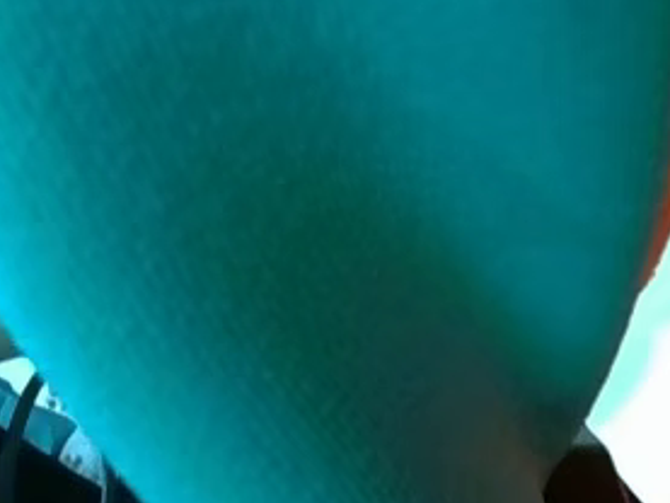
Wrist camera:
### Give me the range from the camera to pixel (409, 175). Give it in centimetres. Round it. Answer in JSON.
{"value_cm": 6}

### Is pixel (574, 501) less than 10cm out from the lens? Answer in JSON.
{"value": true}

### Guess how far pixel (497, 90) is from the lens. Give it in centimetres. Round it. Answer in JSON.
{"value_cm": 6}

